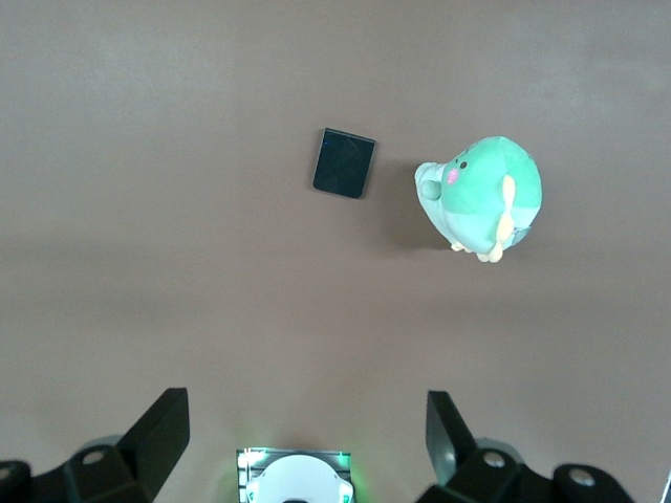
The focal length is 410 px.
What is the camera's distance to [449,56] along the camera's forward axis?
53.2 centimetres

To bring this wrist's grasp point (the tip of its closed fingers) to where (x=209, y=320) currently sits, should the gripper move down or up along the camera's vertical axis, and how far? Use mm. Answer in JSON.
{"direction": "down", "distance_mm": 45}

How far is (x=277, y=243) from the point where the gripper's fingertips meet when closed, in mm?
450

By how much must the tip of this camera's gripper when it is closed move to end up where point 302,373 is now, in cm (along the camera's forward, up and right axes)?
(49.7, -13.7, -4.7)

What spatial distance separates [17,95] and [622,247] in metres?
0.89

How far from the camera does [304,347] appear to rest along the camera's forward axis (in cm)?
64.7

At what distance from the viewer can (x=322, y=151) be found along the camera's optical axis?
560mm

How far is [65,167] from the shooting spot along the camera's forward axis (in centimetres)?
57.0

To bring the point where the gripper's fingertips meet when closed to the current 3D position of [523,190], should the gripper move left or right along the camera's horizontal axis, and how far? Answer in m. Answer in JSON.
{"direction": "right", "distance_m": 0.198}

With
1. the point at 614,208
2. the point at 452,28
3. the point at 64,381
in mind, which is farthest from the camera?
the point at 64,381

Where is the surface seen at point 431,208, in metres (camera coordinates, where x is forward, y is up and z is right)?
(0.515, 0.057, 0.118)

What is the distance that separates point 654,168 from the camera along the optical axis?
572 millimetres

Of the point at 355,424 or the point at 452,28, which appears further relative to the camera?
the point at 355,424

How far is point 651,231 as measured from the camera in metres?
0.60

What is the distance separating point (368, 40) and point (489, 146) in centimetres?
23.2

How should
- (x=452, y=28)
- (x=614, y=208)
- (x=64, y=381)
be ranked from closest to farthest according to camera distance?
(x=452, y=28)
(x=614, y=208)
(x=64, y=381)

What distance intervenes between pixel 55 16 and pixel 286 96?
31.1 cm

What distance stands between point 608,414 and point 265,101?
0.75 metres

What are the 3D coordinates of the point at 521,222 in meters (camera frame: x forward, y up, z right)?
(0.415, 0.031, 0.188)

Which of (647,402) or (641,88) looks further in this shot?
(647,402)

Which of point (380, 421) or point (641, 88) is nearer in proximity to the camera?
point (641, 88)

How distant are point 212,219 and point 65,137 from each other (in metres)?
0.23

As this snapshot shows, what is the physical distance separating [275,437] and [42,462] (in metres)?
0.42

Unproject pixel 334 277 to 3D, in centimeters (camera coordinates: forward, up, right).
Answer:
(61.5, -3.6, -0.5)

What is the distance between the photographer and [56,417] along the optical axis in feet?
2.25

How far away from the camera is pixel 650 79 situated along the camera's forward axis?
540 millimetres

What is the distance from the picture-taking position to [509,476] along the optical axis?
98mm
